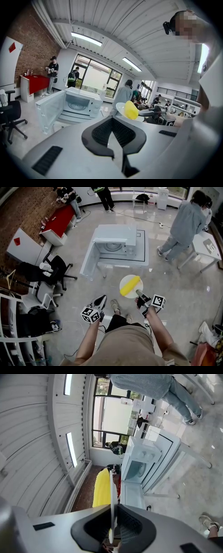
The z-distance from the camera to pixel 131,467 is 870 mm.
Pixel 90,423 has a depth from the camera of 3079 mm.
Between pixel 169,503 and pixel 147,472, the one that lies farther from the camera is pixel 169,503.
